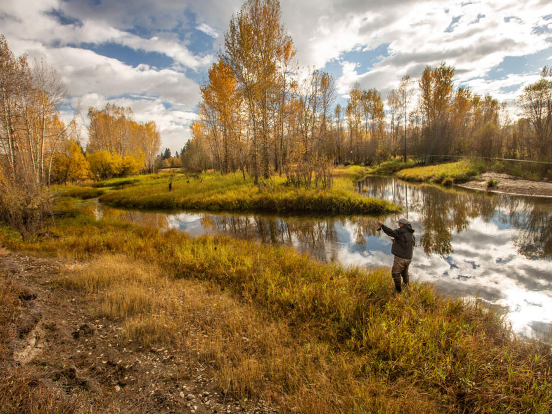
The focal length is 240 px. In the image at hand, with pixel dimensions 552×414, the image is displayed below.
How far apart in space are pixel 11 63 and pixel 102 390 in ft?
72.2

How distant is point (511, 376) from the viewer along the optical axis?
2928 mm

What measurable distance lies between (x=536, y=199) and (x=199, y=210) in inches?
865

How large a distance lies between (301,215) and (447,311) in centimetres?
1020

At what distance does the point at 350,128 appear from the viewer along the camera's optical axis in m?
50.8

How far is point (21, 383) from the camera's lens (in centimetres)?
228

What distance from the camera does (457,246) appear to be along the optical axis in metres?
8.47

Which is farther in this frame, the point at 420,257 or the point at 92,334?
the point at 420,257

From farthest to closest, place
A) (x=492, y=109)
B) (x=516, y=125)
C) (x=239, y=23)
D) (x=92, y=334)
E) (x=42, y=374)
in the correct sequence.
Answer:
(x=492, y=109) → (x=516, y=125) → (x=239, y=23) → (x=92, y=334) → (x=42, y=374)

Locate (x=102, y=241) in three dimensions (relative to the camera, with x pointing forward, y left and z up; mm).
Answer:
(9244, 6594, -1295)

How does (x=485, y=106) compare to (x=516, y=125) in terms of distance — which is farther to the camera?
(x=485, y=106)

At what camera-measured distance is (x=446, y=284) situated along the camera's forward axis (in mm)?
5977

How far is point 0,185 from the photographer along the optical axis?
404 inches

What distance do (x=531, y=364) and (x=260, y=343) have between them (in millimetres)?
3570

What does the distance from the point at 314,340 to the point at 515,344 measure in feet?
9.83

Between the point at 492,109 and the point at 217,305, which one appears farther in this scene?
the point at 492,109

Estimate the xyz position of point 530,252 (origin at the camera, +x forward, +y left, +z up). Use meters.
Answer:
(7.60, -7.99, -1.41)

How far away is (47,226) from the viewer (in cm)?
1185

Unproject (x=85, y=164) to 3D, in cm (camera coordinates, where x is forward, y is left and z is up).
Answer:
(3711, 2907, 649)

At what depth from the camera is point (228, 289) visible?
580 centimetres

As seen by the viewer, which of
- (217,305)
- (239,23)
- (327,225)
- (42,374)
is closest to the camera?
(42,374)

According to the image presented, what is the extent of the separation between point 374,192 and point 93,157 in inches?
1763

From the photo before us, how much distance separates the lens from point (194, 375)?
3265 mm
